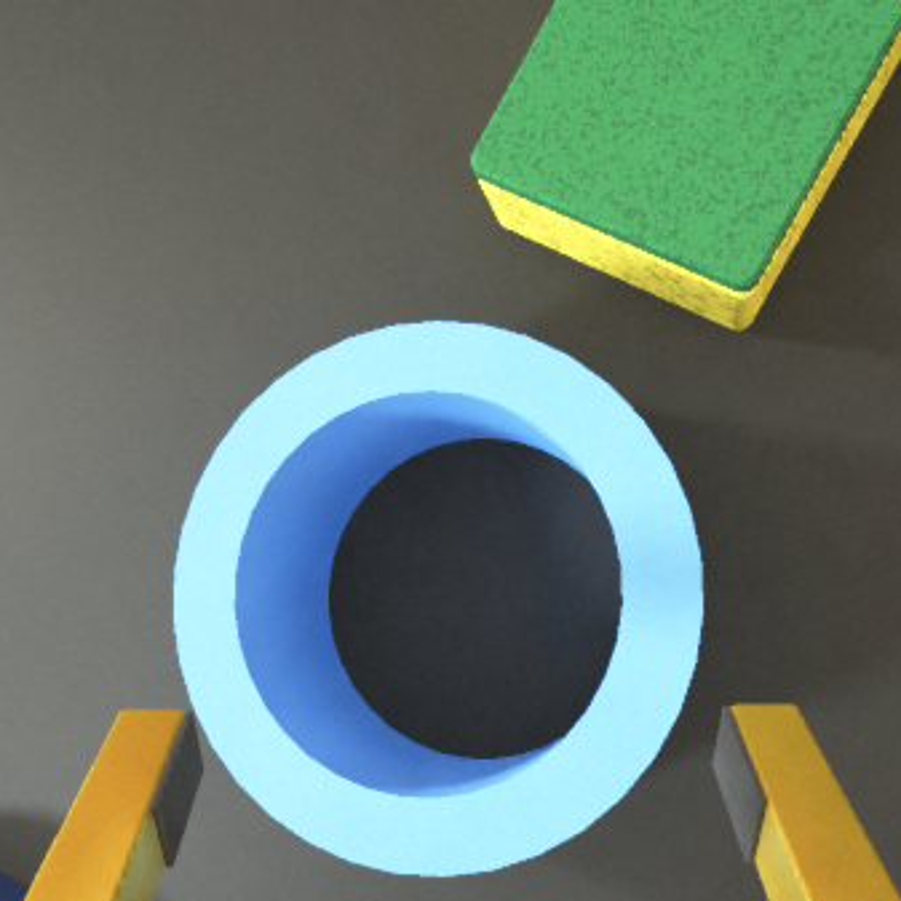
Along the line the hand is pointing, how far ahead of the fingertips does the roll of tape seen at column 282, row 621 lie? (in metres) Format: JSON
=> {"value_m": 0.06}
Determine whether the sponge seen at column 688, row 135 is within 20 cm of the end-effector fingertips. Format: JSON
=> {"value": true}
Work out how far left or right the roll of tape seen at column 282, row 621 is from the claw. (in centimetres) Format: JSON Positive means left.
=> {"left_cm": 4}
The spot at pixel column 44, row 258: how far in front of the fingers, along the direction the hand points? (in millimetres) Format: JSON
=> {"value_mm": 165}
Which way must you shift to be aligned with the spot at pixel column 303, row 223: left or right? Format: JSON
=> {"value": "left"}
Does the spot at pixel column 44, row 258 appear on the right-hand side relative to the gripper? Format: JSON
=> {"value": false}
